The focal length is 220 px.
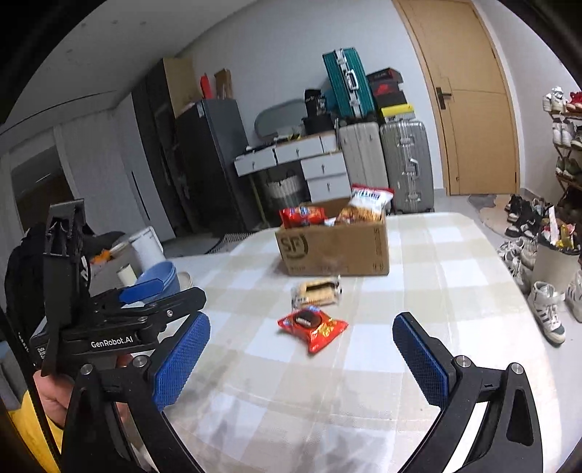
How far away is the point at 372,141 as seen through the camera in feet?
5.033

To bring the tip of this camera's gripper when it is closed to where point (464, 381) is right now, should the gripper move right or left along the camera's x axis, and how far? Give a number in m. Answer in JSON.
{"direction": "right", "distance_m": 0.054}

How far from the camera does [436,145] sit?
1.743 metres

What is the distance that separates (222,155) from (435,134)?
218.8 centimetres

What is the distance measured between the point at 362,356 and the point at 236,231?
2376mm

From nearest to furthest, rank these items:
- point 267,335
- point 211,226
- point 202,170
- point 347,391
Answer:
point 347,391 < point 267,335 < point 202,170 < point 211,226

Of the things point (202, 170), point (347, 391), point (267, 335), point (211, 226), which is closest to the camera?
point (347, 391)

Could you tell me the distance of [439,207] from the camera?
1781 millimetres

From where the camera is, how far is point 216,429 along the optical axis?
0.207m

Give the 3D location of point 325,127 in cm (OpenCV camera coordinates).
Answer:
(21.3, -104.7, 166.6)

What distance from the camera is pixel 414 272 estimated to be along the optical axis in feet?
1.260

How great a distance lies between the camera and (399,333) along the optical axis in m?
0.098

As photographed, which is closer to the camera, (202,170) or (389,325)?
(389,325)

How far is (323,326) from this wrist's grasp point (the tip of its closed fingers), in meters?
0.191

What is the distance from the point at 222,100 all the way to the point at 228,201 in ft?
3.908

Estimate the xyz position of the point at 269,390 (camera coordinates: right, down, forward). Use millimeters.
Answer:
(-41, 184, 253)

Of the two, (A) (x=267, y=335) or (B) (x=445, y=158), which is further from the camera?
(B) (x=445, y=158)

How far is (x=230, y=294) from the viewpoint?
48.8cm

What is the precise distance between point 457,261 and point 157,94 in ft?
11.005

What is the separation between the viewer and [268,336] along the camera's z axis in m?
0.345

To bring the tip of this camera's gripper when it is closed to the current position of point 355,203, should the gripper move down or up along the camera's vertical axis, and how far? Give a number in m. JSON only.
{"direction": "up", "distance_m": 0.128}

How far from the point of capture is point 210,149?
6.617ft

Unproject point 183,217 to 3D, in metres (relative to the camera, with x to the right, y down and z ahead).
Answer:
(-1.638, -0.485, 2.810)

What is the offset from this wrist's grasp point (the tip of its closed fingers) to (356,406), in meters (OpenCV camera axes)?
(0.063, 0.140, 0.077)

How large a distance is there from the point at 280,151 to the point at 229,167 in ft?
2.129

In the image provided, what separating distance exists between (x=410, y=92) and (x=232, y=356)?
242.4 centimetres

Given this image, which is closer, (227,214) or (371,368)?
(371,368)
